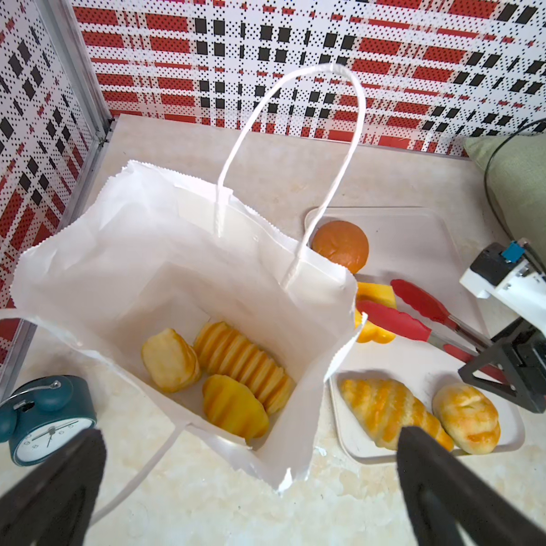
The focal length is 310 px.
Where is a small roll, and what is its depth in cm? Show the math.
Pixel: (467, 414)
Edge pixels: (448, 434), (490, 401)
Apparent size = √((490 - 448)² + (434 - 401)²) = 53 px
Actual size ≈ 6.9 cm
Depth = focal length × actual size / apparent size = 310 × 6.9 / 53 = 40.4 cm
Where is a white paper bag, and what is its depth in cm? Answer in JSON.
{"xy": [169, 256], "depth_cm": 35.3}
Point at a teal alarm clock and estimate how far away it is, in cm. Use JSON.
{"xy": [48, 410], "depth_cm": 32.5}
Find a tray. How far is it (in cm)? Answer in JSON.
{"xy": [412, 253], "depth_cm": 54.5}
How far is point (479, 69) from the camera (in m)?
0.544
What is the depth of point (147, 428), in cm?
39.8
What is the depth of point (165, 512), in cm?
36.2
